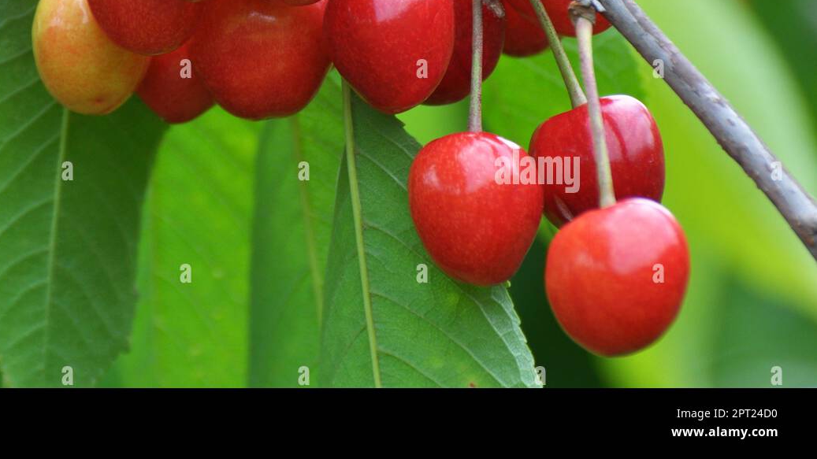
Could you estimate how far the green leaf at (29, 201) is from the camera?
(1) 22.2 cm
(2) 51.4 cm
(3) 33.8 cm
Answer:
(3) 33.8 cm
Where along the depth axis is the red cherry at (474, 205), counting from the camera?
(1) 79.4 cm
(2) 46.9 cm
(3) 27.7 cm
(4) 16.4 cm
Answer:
(3) 27.7 cm
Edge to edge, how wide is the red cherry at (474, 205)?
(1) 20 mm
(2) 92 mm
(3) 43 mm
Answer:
(1) 20 mm
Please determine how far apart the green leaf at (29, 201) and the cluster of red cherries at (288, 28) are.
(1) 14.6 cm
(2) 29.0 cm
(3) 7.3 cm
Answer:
(3) 7.3 cm
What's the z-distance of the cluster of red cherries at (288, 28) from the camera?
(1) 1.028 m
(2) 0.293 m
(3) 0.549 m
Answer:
(2) 0.293 m
